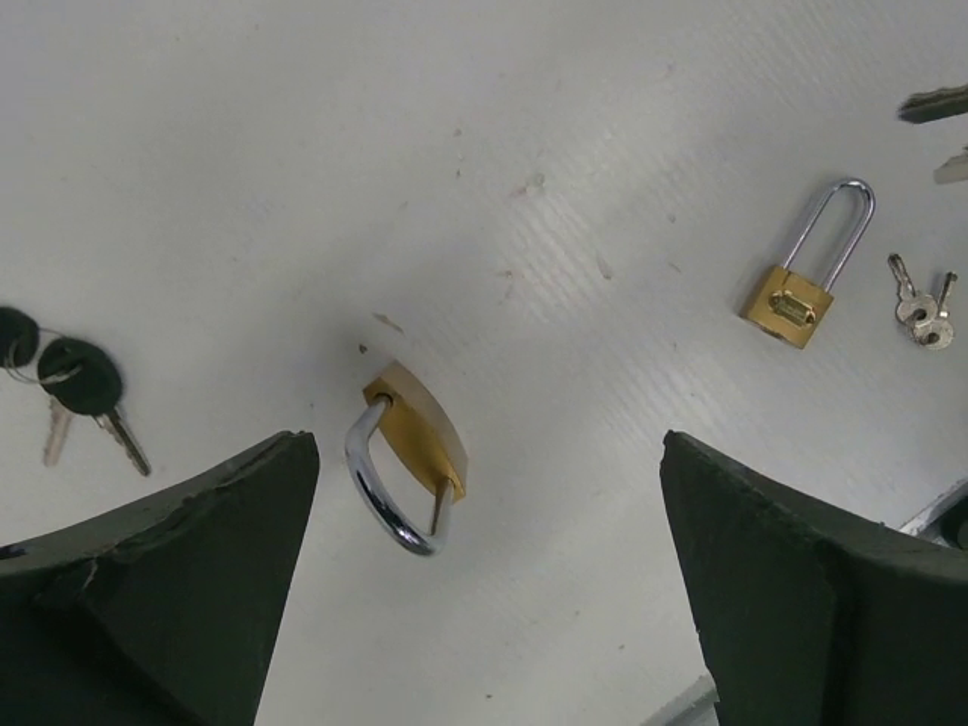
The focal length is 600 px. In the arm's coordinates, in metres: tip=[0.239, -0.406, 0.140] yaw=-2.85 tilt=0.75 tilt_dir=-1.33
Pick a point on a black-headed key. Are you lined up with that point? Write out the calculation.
Black-headed key: at (88, 389)
Going straight down, the gripper lands at: (477, 376)
Error right in the picture ≈ -0.169 m
Error up in the picture ≈ -0.004 m
Picture right, in the arm's axes = (cos(yaw), sin(yaw)) = (cos(-2.85), sin(-2.85)) = (-0.958, -0.287)
Picture up, in the arm's axes = (-sin(yaw), cos(yaw)) = (0.287, -0.958)
Move = error right * picture right + error up * picture up = -0.169 * (-0.958, -0.287) + (-0.004) * (0.287, -0.958) = (0.161, 0.052) m
New position = tip + move = (0.239, -0.406) + (0.161, 0.052) = (0.400, -0.354) m
Distance to move = sqrt(0.161^2 + 0.052^2) = 0.169 m
Lined up (within 0.02 m)? 0.169 >= 0.02, so no
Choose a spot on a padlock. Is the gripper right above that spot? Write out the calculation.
Padlock: at (788, 306)
Going straight down, the gripper lands at: (477, 376)
Error right in the picture ≈ 0.133 m
Error up in the picture ≈ 0.031 m
Picture right, in the arm's axes = (cos(yaw), sin(yaw)) = (cos(-2.85), sin(-2.85)) = (-0.958, -0.287)
Picture up, in the arm's axes = (-sin(yaw), cos(yaw)) = (0.287, -0.958)
Move = error right * picture right + error up * picture up = 0.133 * (-0.958, -0.287) + 0.031 * (0.287, -0.958) = (-0.119, -0.068) m
New position = tip + move = (0.239, -0.406) + (-0.119, -0.068) = (0.120, -0.474) m
Distance to move = sqrt((-0.119)^2 + (-0.068)^2) = 0.137 m
Lined up (within 0.02 m)? 0.137 >= 0.02, so no
